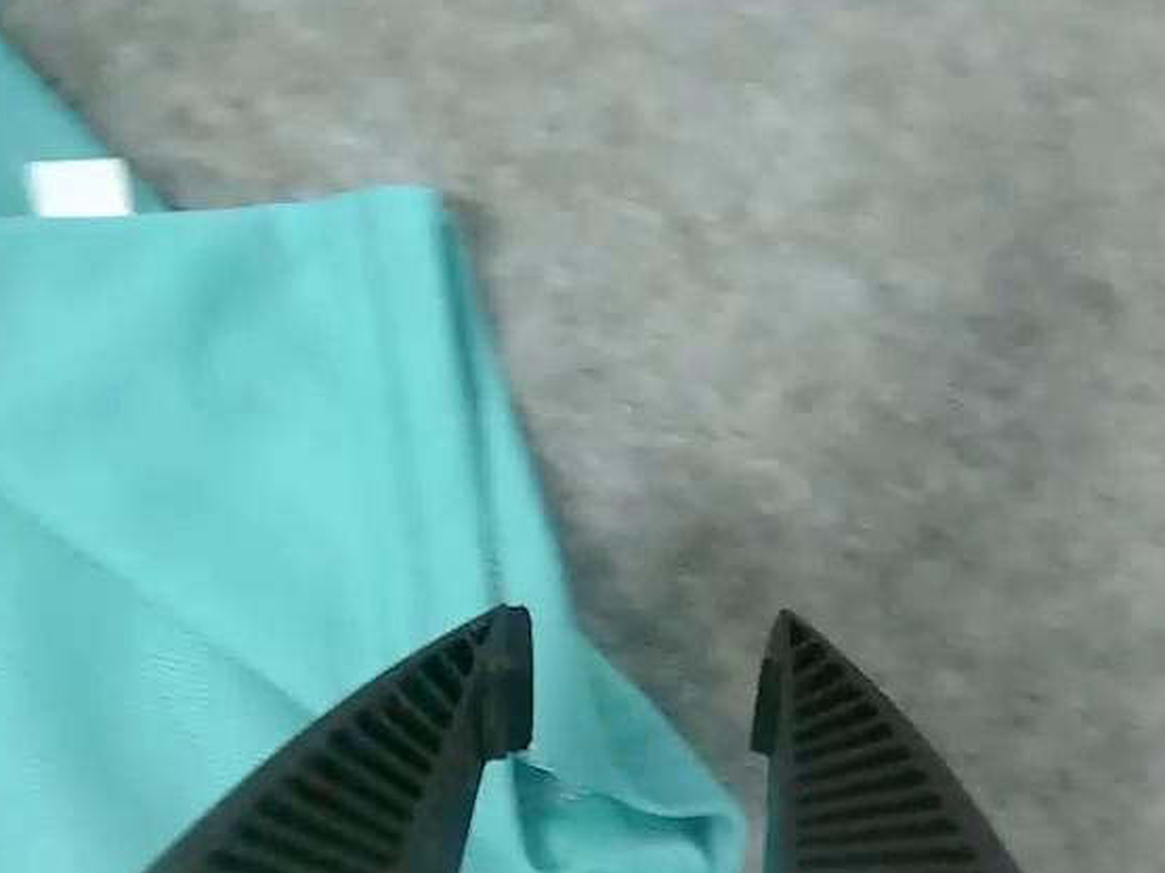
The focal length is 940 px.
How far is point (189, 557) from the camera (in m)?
0.168
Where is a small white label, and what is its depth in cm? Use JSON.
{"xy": [76, 187], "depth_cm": 16.8}
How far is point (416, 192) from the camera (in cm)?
17.4
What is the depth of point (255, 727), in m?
0.169
